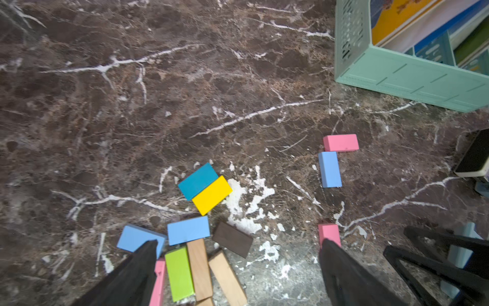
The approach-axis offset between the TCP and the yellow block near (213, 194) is 16cm.
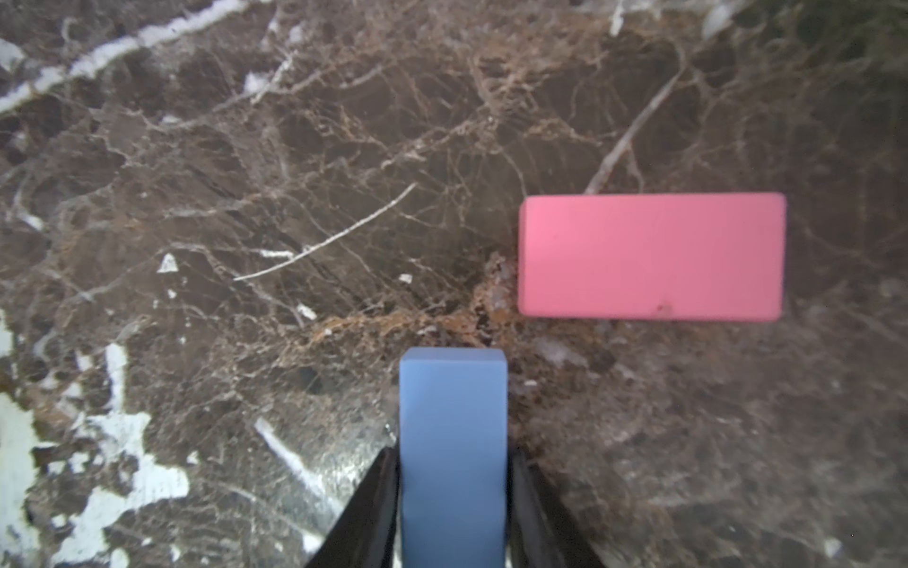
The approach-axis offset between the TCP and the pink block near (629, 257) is 1cm.
